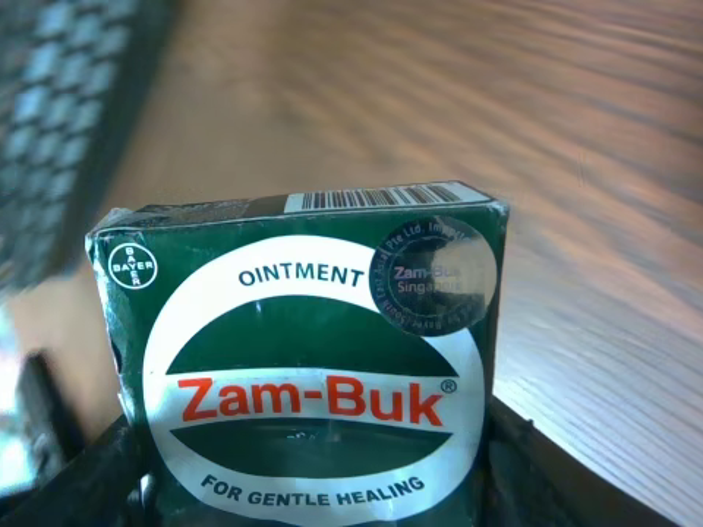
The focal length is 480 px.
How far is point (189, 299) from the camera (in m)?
0.073
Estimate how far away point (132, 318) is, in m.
0.075
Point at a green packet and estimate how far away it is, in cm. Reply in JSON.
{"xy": [300, 305], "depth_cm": 7.1}
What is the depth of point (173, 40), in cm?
42.3
